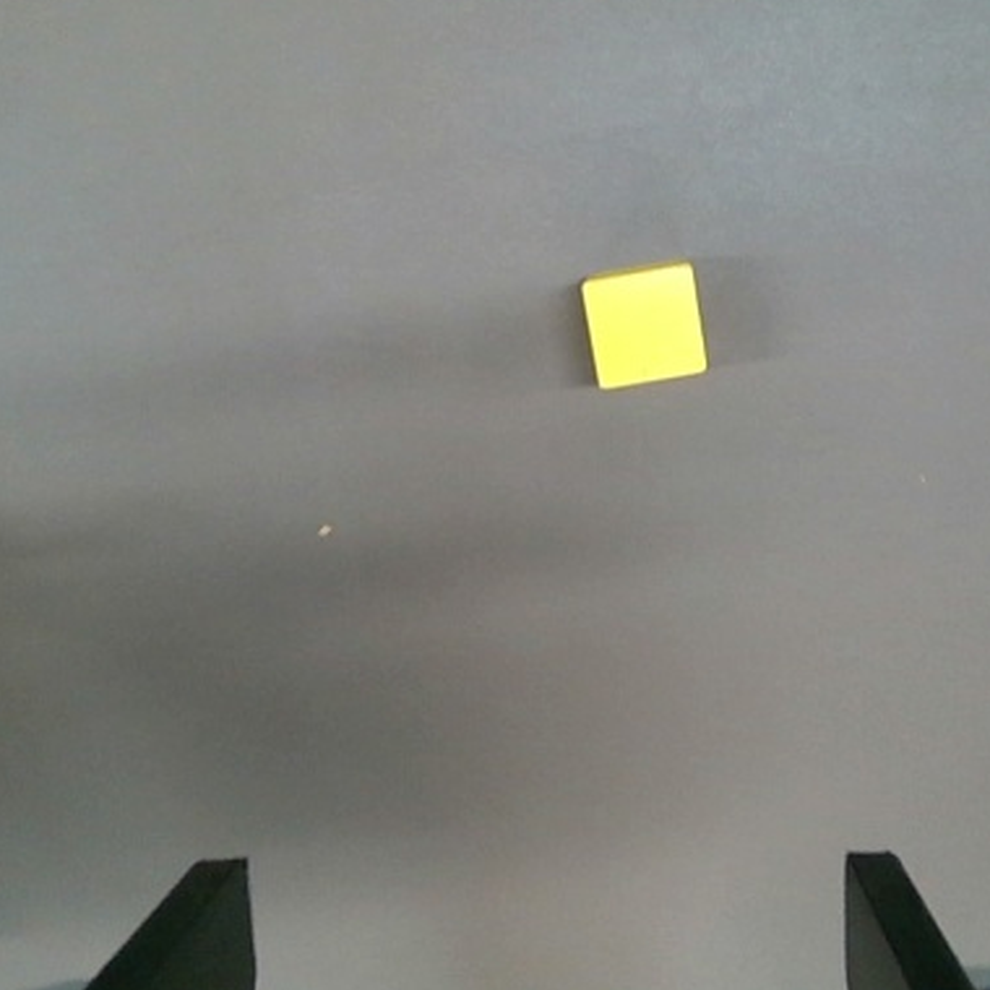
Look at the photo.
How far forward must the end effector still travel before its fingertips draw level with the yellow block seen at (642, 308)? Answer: 0.308 metres along the approach axis.
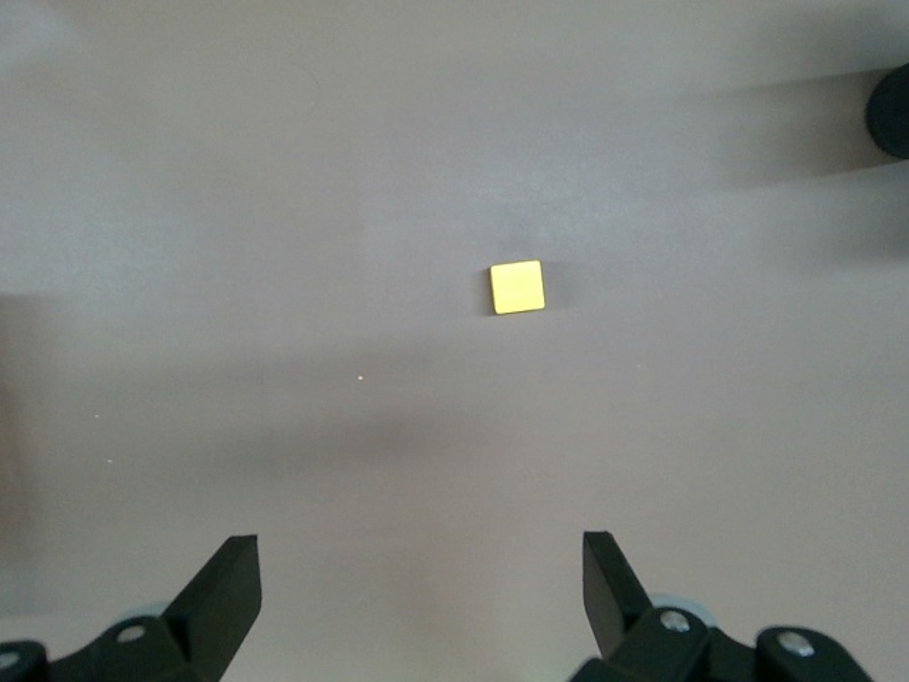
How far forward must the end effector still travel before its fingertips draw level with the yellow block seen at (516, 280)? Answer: 0.414 metres along the approach axis.
